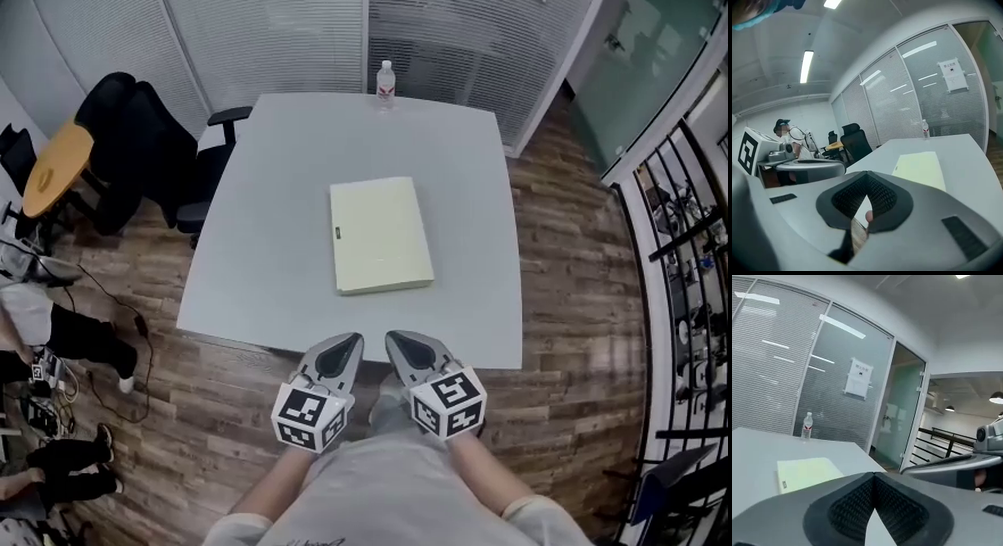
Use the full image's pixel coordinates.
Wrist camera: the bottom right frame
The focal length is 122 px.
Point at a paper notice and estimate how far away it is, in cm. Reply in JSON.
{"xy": [858, 378], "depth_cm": 158.2}
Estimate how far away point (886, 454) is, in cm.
252.0
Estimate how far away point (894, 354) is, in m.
1.956
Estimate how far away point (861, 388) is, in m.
1.631
